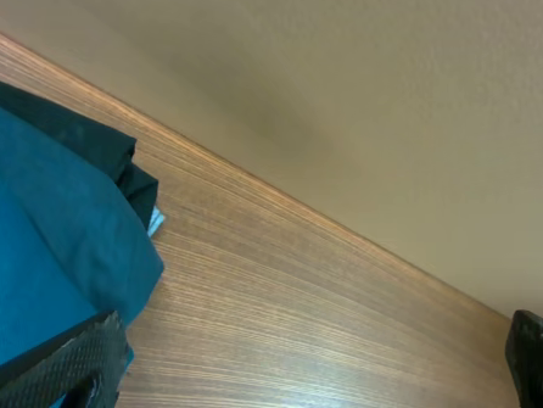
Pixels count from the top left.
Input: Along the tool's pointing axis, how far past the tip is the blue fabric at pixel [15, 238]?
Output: 8.6 cm
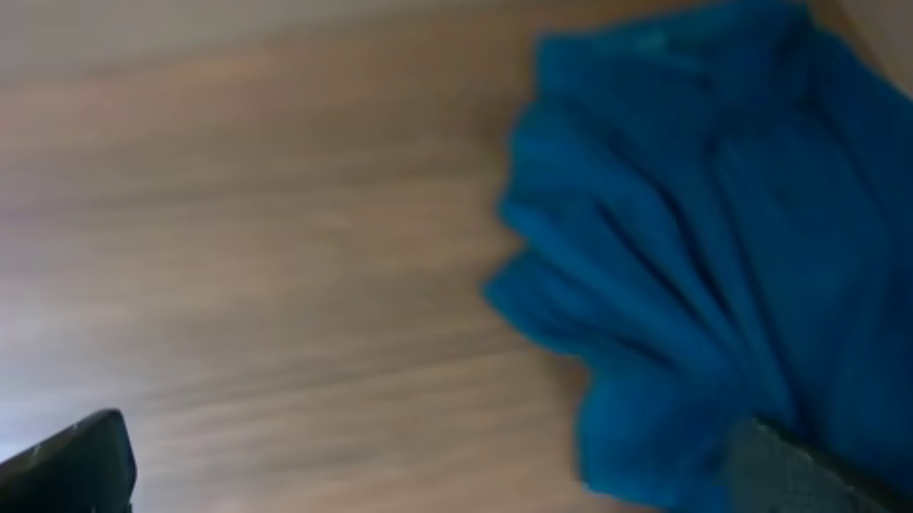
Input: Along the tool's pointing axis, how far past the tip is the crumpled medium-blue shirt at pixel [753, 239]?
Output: 25.0 cm
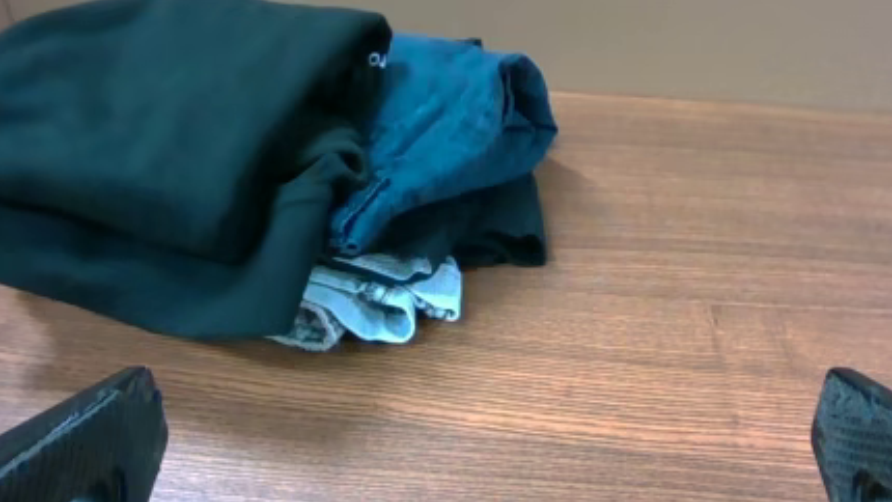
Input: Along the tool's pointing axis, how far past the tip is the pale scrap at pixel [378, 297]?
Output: 19.5 cm
